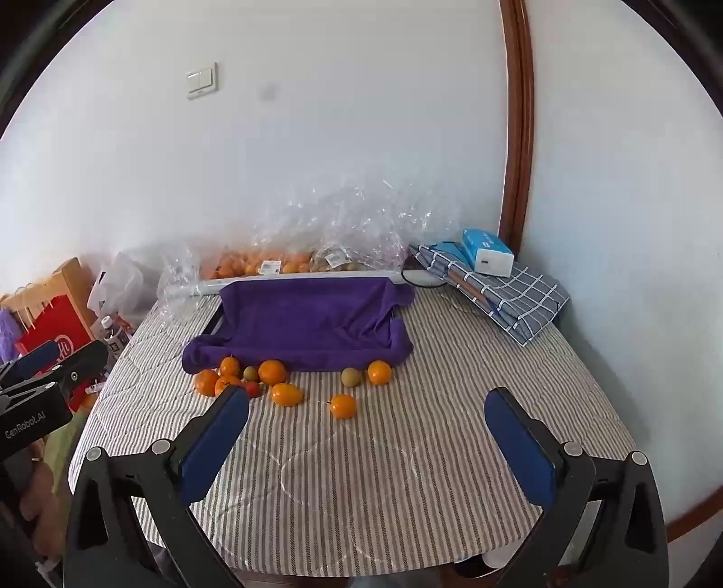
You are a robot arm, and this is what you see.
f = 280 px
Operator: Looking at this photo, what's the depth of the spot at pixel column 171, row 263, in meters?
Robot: ~0.540m
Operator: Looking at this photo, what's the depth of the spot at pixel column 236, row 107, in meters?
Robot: ~0.484m
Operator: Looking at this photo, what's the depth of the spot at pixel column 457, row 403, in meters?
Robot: ~0.351m
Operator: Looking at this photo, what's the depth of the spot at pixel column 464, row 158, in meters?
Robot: ~0.618m
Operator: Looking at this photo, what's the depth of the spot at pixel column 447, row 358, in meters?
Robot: ~0.419m
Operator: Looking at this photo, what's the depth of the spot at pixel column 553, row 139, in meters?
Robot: ~0.462m
